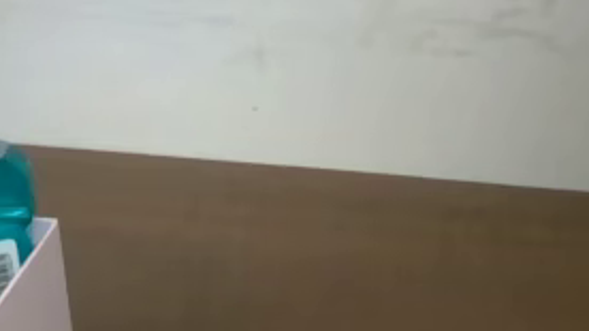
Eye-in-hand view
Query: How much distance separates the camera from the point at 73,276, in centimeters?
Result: 44.7 centimeters
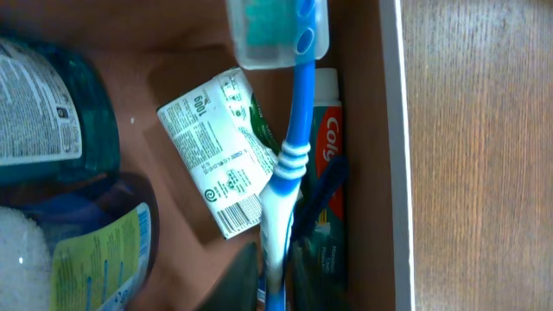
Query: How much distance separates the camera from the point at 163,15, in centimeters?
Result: 13.2 centimeters
